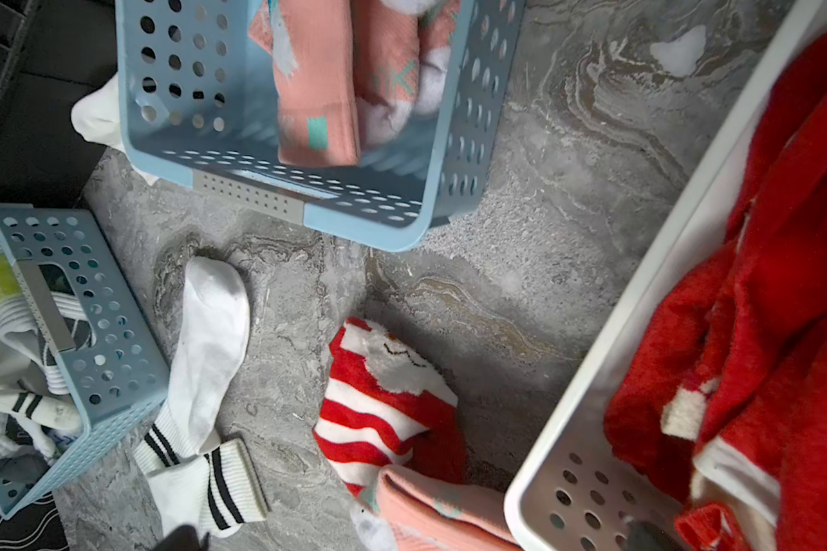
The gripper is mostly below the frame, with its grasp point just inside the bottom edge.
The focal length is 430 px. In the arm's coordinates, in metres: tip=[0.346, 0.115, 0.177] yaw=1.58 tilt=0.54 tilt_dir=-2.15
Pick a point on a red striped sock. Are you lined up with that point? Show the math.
Red striped sock: at (389, 401)
Spot straight below the gripper: (555, 351)
Offset right in the picture ≈ -0.087 m
Offset up in the picture ≈ -0.032 m
Picture right, in the arm's axes = (cos(yaw), sin(yaw)) = (cos(1.58), sin(1.58)) = (-0.009, 1.000)
Picture up, in the arm's axes = (-sin(yaw), cos(yaw)) = (-1.000, -0.009)
Move = offset right × picture right + offset up × picture up = -0.087 × (-0.009, 1.000) + (-0.032) × (-1.000, -0.009) = (0.033, -0.087) m
Target = tip + move = (0.346, 0.115) + (0.033, -0.087) = (0.379, 0.028) m
Length of the move = √(0.033² + (-0.087)²) = 0.093 m
Lined up (within 0.02 m)? 0.093 ≥ 0.02, so no
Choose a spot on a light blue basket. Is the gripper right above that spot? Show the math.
Light blue basket: at (196, 72)
Spot straight below the gripper: (555, 351)
Offset right in the picture ≈ -0.231 m
Offset up in the picture ≈ 0.154 m
Picture right, in the arm's axes = (cos(yaw), sin(yaw)) = (cos(1.58), sin(1.58)) = (-0.009, 1.000)
Picture up, in the arm's axes = (-sin(yaw), cos(yaw)) = (-1.000, -0.009)
Move = offset right × picture right + offset up × picture up = -0.231 × (-0.009, 1.000) + 0.154 × (-1.000, -0.009) = (-0.152, -0.232) m
Target = tip + move = (0.346, 0.115) + (-0.152, -0.232) = (0.194, -0.117) m
Length of the move = √((-0.152)² + (-0.232)²) = 0.277 m
Lined up (within 0.02 m)? 0.277 ≥ 0.02, so no
